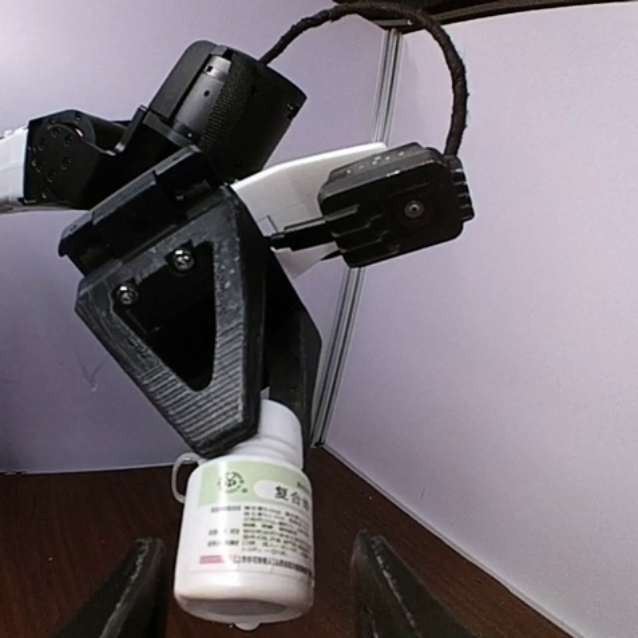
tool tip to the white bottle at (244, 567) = 0.017 m
